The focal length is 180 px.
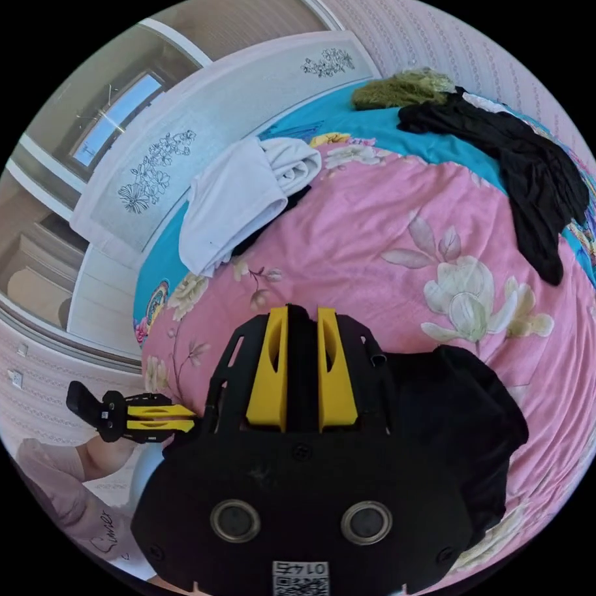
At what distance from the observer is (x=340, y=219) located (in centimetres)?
24.3

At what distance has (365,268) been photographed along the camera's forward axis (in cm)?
20.3

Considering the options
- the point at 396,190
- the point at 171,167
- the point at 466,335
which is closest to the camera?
the point at 466,335

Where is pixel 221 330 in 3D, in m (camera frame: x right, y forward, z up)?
(-0.124, 0.280, -0.052)

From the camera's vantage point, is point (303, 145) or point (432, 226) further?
point (303, 145)

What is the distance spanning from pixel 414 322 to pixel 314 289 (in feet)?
0.40

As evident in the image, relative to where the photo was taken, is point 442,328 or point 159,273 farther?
point 159,273

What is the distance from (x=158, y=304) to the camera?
1.518ft

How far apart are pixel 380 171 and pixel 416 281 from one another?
0.21 m

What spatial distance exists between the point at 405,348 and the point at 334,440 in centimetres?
14.7

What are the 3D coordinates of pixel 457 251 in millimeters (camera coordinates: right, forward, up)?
(175, 152, 54)

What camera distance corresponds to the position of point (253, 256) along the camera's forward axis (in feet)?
1.00

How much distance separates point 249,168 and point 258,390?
0.29 metres

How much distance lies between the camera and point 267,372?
7.4 cm

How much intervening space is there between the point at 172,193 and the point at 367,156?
784 mm

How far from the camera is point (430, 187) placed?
19.6cm

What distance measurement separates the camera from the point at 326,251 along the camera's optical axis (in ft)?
0.77

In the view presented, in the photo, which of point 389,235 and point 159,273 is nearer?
point 389,235

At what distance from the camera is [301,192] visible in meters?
0.32

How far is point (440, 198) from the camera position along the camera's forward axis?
181mm

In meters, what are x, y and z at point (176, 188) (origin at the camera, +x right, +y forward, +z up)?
(-0.530, 0.621, 0.480)

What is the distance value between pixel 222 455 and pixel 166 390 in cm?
38.8

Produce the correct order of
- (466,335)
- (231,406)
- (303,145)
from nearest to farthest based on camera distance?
(231,406)
(466,335)
(303,145)
